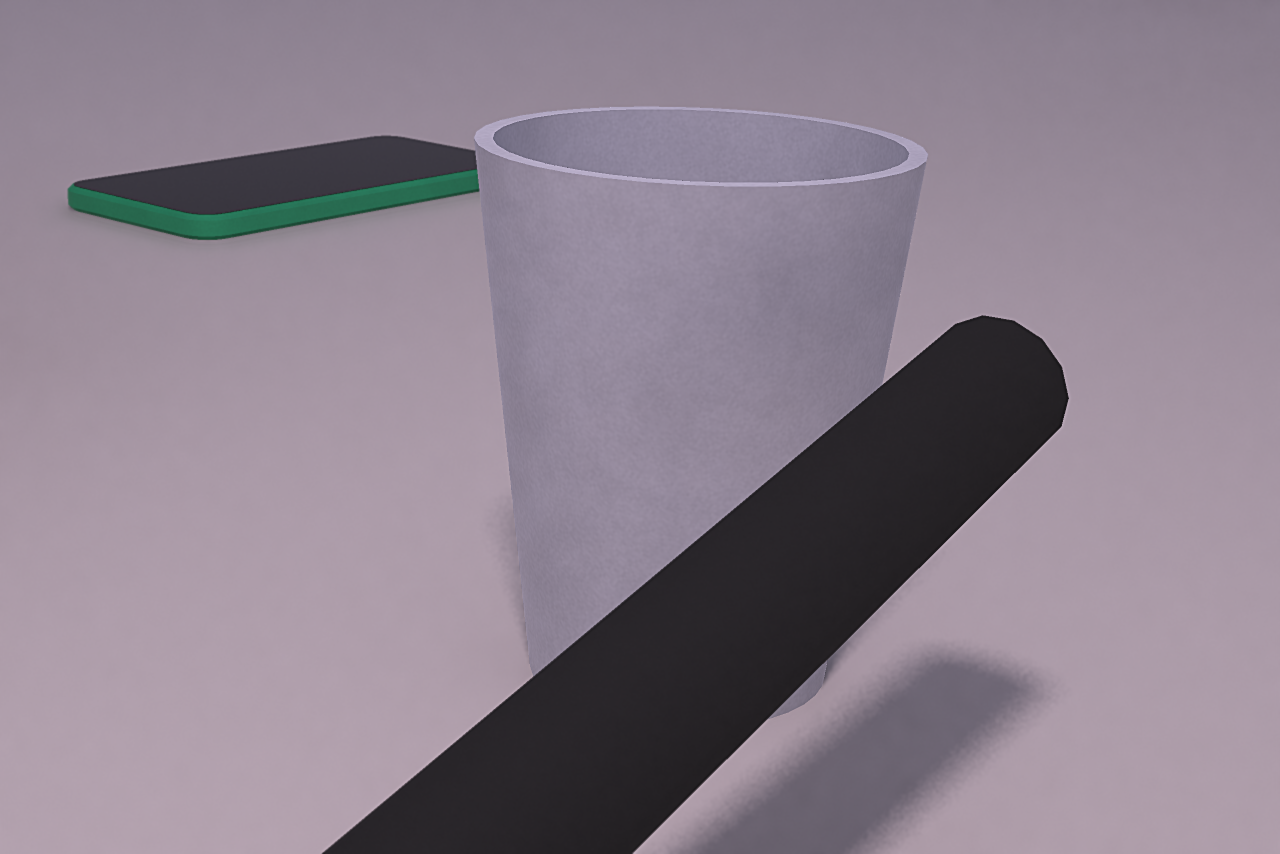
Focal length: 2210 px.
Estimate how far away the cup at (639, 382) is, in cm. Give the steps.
True span: about 6.3 cm
Edges: (501, 397), (887, 356)
Span in the image = sqrt((887 - 501)^2 + (397 - 356)^2) = 388 px
Depth = focal length * true span / span in the image = 2210 * 6.3 / 388 = 35.9 cm
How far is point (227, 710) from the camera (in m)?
0.359
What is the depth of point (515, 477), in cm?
36.3
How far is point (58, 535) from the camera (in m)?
0.434
